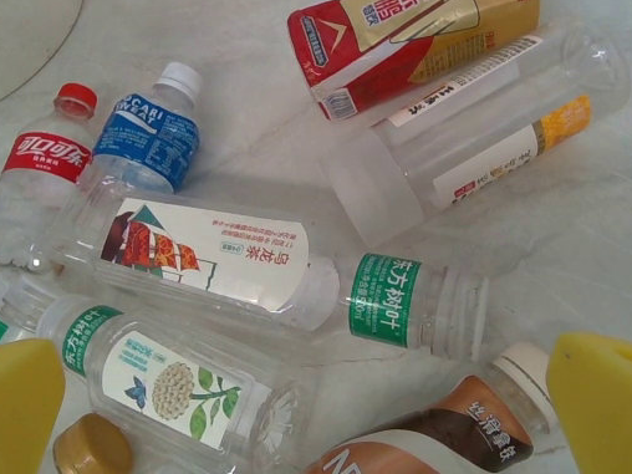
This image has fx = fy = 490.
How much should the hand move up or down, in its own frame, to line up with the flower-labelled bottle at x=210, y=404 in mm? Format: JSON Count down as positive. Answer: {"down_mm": 109}
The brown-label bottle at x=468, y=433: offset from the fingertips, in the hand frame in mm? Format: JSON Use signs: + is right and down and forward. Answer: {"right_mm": 66, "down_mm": 100, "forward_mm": 58}
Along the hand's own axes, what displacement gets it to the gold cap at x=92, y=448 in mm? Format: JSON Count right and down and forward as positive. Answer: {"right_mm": -103, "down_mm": 157, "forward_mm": 89}
